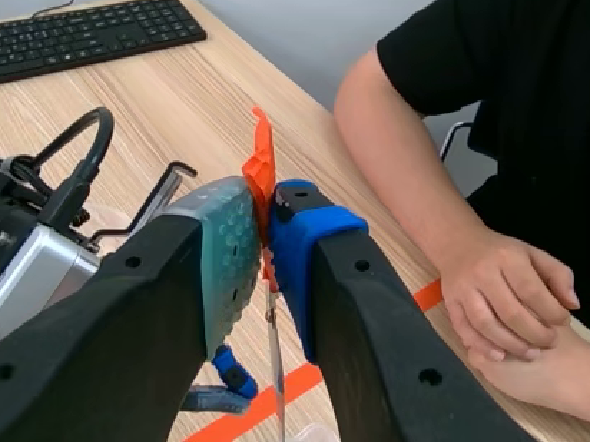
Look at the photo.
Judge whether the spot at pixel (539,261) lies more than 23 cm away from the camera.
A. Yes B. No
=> A
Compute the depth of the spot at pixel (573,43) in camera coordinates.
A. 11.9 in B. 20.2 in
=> B
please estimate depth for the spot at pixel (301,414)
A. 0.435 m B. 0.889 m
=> A
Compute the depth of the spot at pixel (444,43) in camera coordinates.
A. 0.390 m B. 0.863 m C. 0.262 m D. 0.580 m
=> D
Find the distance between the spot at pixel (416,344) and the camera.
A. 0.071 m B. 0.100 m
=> A
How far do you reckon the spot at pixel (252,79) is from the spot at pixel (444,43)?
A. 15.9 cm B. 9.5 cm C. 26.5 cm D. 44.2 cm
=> C
